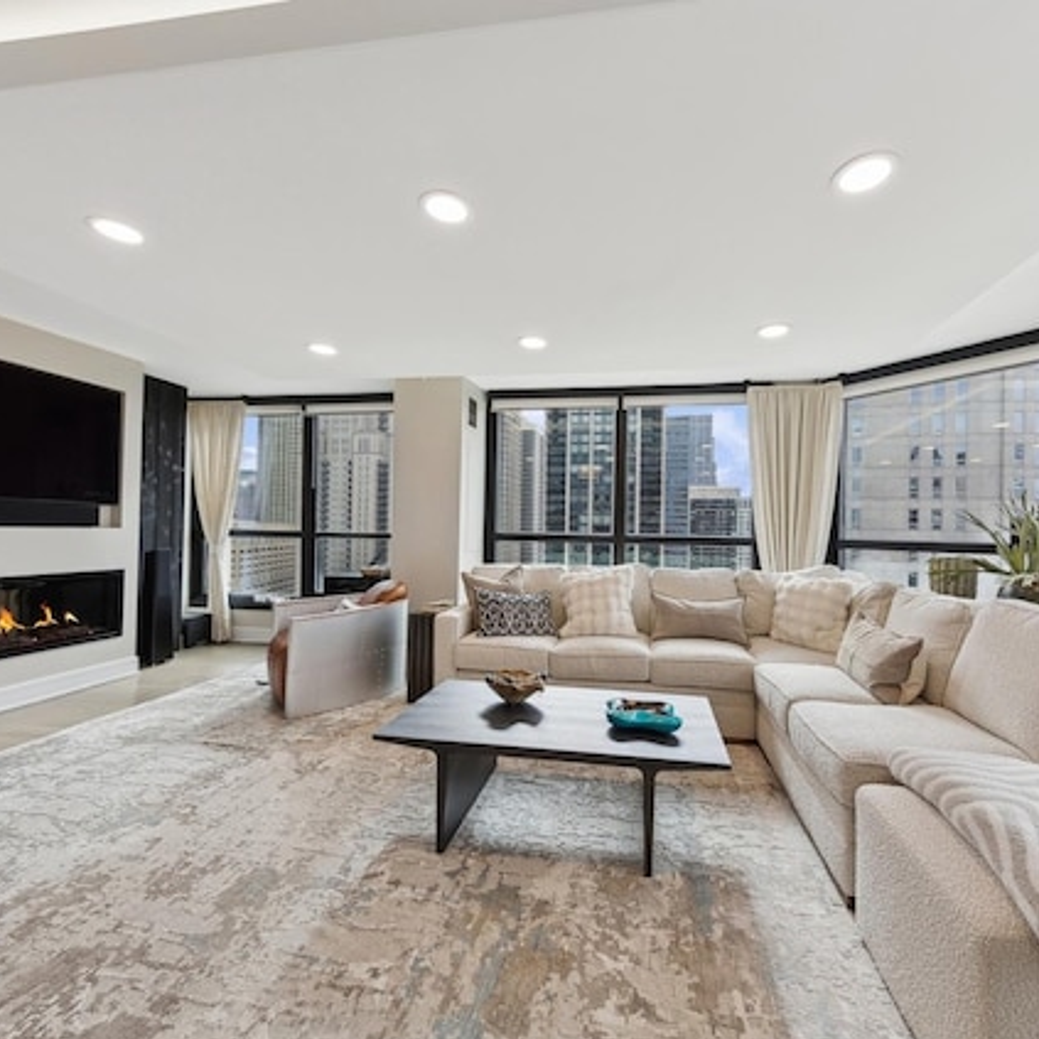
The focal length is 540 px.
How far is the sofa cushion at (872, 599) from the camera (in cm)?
294.5
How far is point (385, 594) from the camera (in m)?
3.898
